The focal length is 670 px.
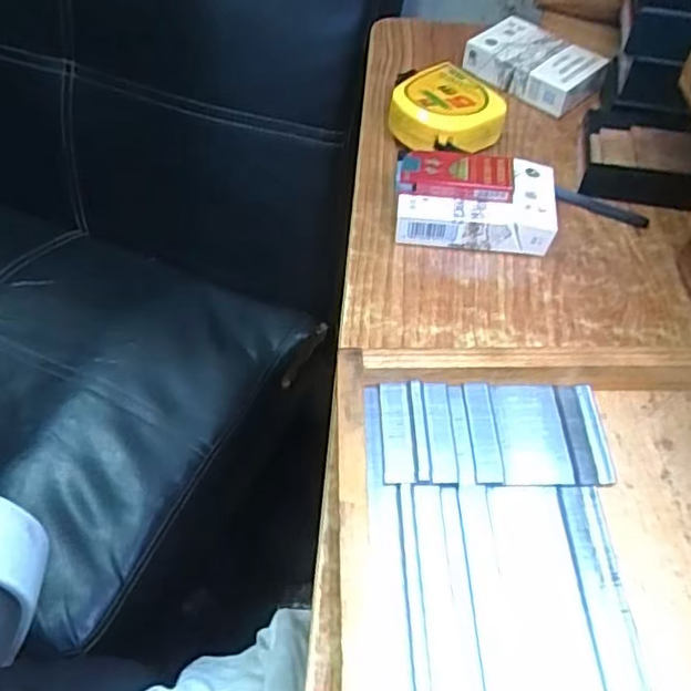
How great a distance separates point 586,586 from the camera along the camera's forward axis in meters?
0.275

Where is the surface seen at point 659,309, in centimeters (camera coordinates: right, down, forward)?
(17.3, -2.0, 37.2)

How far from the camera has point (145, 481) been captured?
0.703 meters

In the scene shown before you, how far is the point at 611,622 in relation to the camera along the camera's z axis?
0.872 ft

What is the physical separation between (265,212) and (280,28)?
207 millimetres

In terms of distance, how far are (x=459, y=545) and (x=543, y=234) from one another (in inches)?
7.36

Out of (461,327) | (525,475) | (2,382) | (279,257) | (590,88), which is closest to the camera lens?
(525,475)

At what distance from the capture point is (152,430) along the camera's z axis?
723mm

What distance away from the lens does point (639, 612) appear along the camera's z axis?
26.9 centimetres

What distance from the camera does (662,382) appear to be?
0.330 m

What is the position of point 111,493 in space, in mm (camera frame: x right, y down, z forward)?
(-238, 150, 685)

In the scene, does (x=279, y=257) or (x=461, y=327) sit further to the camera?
(x=279, y=257)

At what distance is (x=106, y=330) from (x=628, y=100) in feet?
1.948

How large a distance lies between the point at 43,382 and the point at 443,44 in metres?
0.540

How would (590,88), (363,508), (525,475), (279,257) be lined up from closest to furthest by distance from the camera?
(363,508)
(525,475)
(590,88)
(279,257)

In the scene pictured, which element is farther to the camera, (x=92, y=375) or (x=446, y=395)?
(x=92, y=375)

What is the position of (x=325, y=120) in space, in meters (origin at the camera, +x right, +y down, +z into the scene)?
(-0.022, -0.243, 0.727)

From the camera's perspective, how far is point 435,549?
0.924ft

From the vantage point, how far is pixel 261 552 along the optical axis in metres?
0.849

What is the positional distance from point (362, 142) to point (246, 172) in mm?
366

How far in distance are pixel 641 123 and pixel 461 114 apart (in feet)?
0.400

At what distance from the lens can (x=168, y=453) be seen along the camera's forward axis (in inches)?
28.15

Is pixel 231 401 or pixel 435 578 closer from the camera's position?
pixel 435 578
